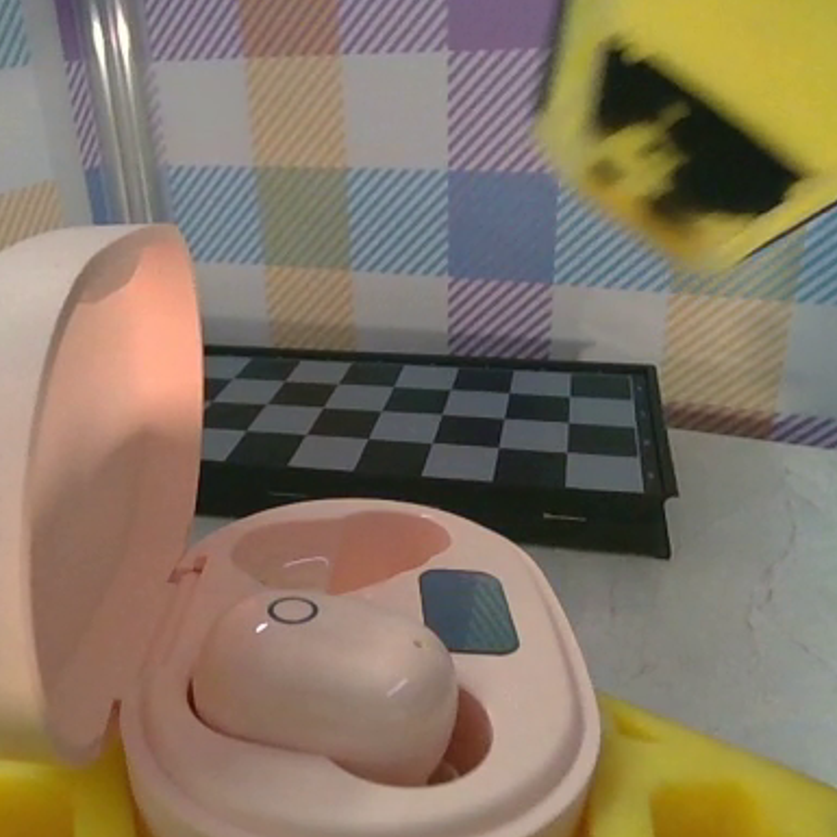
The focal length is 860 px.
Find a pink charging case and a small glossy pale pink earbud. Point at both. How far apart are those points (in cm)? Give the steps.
Pink charging case: at (57, 594), depth: about 7.1 cm
Small glossy pale pink earbud: at (333, 677), depth: about 6.2 cm
Offset across the image: about 2.4 cm
Depth offset = 7.1 - 6.2 = 0.9 cm
Total distance = sqrt(offset across the image^2 + depth offset^2) = sqrt(2.4^2 + 0.9^2) = 2.6 cm
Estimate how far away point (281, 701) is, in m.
0.062
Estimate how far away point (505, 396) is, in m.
0.573
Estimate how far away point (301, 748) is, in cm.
6.1
